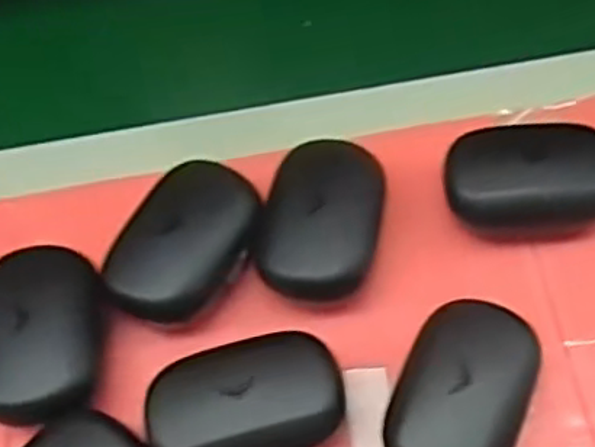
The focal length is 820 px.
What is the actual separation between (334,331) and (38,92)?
51.41 inches

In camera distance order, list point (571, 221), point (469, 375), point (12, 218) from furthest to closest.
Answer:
1. point (12, 218)
2. point (571, 221)
3. point (469, 375)

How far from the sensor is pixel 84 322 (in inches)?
15.80

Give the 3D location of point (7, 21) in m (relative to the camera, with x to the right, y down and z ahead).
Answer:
(-0.478, -0.334, 1.512)

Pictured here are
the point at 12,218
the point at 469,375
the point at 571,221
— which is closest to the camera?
the point at 469,375

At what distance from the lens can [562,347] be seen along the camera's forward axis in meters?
0.378

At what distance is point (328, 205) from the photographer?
1.308 ft

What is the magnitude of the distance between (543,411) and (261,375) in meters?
0.131

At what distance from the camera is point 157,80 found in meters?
1.680

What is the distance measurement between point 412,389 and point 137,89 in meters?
1.409

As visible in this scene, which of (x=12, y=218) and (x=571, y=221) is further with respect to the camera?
(x=12, y=218)

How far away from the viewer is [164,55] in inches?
65.72

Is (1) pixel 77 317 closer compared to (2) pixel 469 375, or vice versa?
(2) pixel 469 375

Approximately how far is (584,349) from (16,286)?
0.267 metres

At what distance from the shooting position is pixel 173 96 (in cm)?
166.8

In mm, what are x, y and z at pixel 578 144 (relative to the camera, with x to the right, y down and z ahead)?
(138, -40, 396)

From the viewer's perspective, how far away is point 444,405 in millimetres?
337

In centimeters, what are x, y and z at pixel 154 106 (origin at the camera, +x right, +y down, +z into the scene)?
(-27.2, -22.3, 169.5)

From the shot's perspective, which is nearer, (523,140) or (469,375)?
(469,375)

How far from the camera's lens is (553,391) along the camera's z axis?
14.46 inches

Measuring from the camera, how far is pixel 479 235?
0.402 m

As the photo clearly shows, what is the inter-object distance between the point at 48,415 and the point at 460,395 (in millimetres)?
189

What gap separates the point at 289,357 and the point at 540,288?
0.131 m
